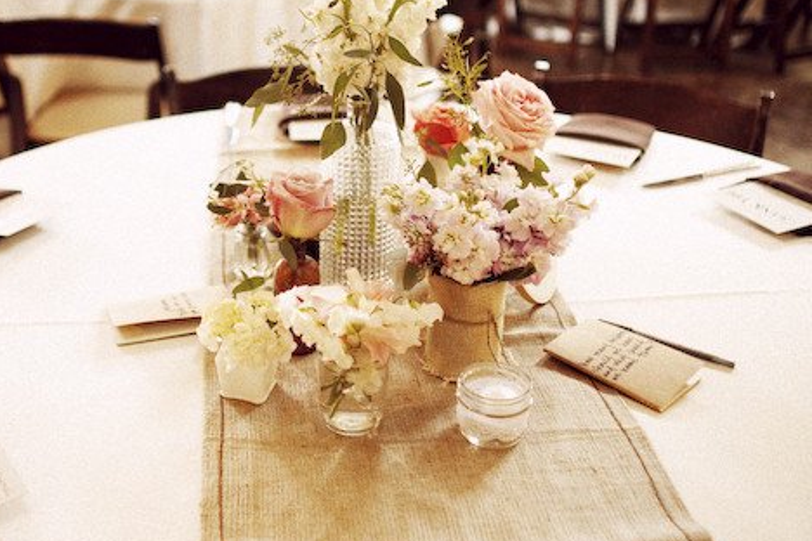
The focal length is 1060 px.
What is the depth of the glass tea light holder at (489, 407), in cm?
114.7
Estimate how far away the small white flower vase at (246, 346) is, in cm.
114.3
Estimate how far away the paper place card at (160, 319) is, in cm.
139.1
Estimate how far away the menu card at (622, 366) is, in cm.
129.0
